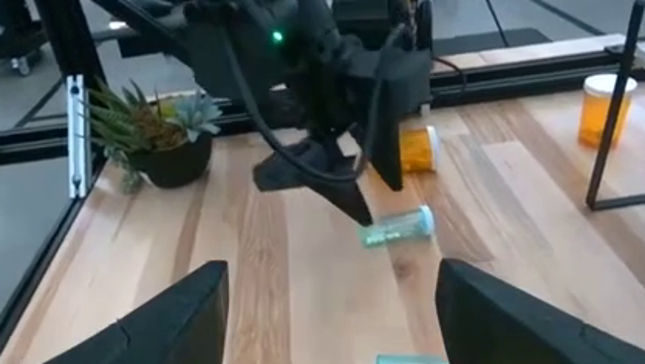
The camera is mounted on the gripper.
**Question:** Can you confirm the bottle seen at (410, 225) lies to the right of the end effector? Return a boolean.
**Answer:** True

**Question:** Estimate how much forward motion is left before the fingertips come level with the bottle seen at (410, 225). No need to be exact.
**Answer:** ~31 centimetres.

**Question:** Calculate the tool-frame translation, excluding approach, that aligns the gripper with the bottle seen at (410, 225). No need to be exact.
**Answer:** 10 centimetres to the right / 12 centimetres down.

